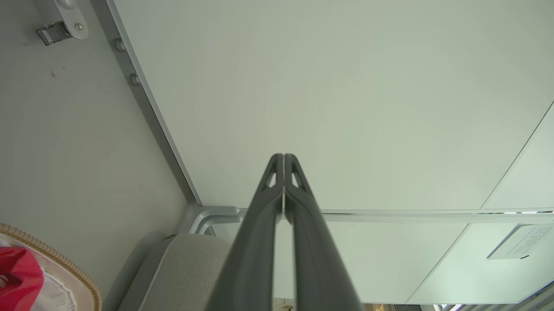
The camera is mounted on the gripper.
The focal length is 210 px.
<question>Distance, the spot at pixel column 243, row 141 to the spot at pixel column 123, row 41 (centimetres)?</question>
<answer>It's about 41.9 centimetres.</answer>
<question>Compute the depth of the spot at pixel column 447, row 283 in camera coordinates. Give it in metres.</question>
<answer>Around 1.236 metres.</answer>
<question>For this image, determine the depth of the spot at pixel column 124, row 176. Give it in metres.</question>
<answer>Approximately 0.598 metres.</answer>
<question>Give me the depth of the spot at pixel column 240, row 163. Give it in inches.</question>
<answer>Its depth is about 29.0 inches.</answer>
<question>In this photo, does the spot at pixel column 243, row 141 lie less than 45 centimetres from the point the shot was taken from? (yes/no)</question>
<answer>No.</answer>
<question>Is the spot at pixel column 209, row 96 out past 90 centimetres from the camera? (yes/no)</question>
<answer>No.</answer>
